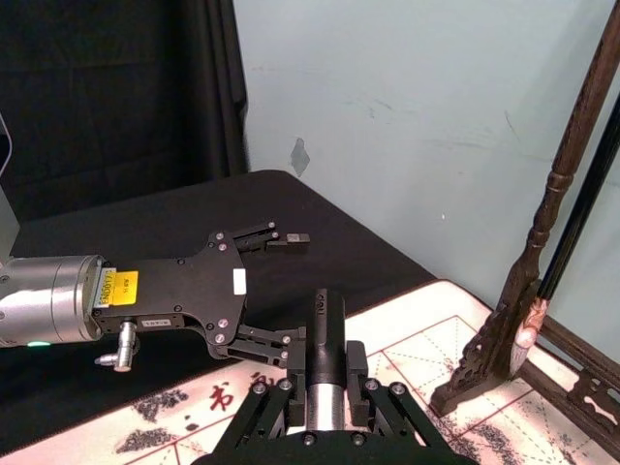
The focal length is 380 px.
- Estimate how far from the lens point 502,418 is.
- About 31 centimeters.
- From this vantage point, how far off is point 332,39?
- About 52 centimeters.
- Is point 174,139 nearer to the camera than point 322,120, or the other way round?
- Point 322,120.
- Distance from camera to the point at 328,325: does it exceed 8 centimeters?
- Yes.
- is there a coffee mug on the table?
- No, no mug in view.
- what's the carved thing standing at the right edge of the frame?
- a dark wooden brush stand
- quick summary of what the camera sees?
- Two robot grippers meet at a black cylinder with a silver lower section, over a table with a black cloth and a printed white mat, with a dark wooden brush stand on the right.
